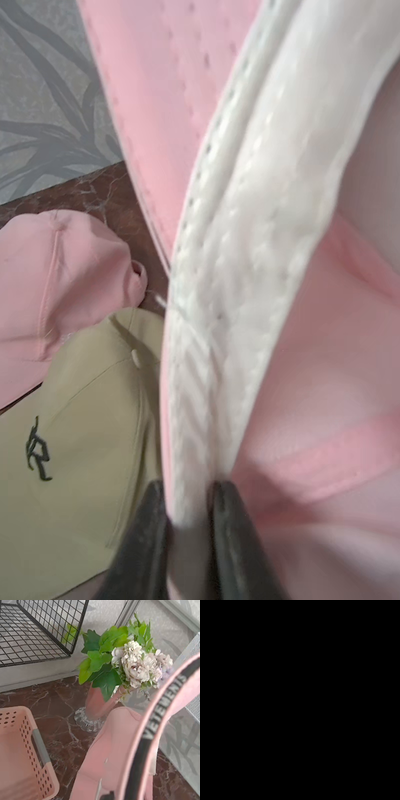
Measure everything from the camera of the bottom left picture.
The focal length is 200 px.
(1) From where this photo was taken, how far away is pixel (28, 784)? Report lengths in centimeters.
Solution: Approximately 45.7 centimetres.
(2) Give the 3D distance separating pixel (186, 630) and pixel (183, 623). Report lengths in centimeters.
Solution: Approximately 2.4 centimetres.
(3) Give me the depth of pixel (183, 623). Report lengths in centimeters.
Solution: Approximately 63.2 centimetres.
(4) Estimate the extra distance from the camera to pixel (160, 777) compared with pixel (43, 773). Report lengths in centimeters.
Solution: Approximately 20.3 centimetres.
